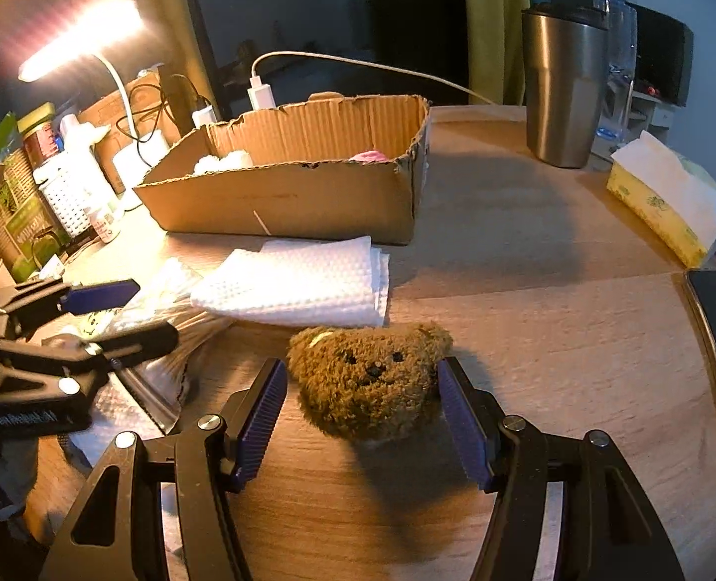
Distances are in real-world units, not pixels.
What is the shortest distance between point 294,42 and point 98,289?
0.781 metres

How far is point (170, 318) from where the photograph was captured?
0.152 meters

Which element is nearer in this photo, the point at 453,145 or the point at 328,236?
the point at 328,236

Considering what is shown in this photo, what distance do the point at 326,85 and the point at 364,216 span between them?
0.749 meters

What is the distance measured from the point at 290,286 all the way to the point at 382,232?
0.072 meters

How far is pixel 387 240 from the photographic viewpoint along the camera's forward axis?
0.203 metres

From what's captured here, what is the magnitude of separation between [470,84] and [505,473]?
2.968 ft

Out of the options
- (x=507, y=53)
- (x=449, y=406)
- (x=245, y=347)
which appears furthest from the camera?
(x=507, y=53)

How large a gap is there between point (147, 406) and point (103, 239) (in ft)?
0.967

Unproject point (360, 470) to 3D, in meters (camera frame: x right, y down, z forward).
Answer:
(0.001, 0.080, 0.120)

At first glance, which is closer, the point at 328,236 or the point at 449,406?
the point at 449,406

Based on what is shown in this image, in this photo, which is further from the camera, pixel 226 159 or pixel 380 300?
pixel 226 159

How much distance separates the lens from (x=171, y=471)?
0.200 feet

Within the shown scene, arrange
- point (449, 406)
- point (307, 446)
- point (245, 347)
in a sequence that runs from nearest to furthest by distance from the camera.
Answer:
1. point (449, 406)
2. point (307, 446)
3. point (245, 347)

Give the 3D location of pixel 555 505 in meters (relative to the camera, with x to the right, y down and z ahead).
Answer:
(0.086, 0.095, 0.088)

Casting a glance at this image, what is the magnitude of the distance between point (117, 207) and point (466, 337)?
1.492 ft

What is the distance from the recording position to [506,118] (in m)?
0.331

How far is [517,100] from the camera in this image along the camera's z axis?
676 millimetres

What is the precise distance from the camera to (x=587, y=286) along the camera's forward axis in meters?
0.155

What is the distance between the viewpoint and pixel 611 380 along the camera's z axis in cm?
11.6

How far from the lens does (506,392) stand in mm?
130

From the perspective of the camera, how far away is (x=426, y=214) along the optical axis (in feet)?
0.727

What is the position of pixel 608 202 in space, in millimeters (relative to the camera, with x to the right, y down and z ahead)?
(222, -77, 198)
